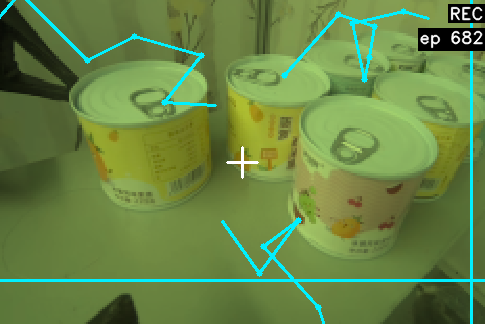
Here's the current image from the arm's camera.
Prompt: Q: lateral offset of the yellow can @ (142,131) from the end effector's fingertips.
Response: It's 6.7 cm to the left.

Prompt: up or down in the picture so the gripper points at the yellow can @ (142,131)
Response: Shift up, then it points at the yellow can @ (142,131).

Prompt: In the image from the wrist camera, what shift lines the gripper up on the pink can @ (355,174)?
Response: 3.9 cm to the right and 2.0 cm up to line up with the pink can @ (355,174).

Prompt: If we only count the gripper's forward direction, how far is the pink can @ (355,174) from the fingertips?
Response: About 5.0 cm.

